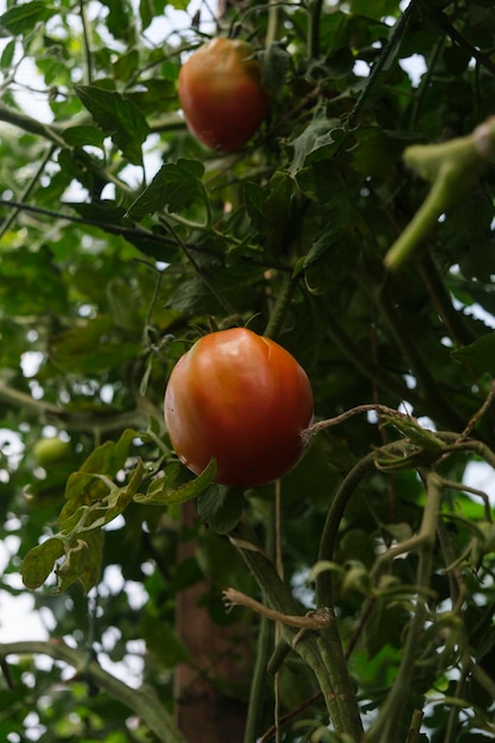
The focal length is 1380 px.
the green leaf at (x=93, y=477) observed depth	686 millimetres
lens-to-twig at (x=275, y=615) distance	557 millimetres
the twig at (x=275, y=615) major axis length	46 millimetres
